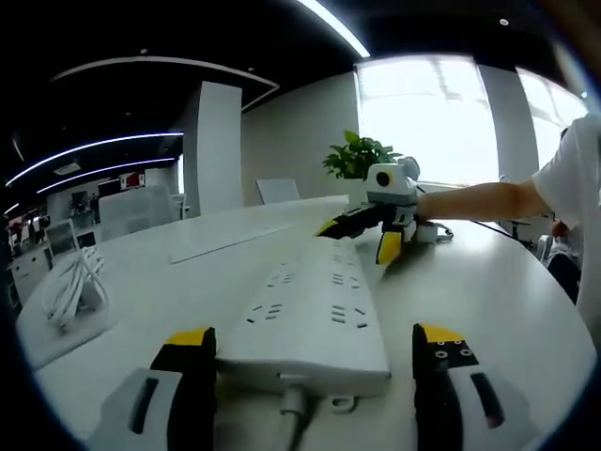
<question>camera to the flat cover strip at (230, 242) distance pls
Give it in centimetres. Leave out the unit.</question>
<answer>36.5</answer>
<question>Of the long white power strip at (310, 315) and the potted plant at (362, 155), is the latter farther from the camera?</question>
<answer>Yep</answer>
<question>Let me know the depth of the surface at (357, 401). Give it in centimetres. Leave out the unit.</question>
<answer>7.3</answer>
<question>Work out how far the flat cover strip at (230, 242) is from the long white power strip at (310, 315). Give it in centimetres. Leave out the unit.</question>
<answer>30.5</answer>
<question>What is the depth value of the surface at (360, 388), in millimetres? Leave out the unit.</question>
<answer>73</answer>
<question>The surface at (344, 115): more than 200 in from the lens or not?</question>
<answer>Nope</answer>
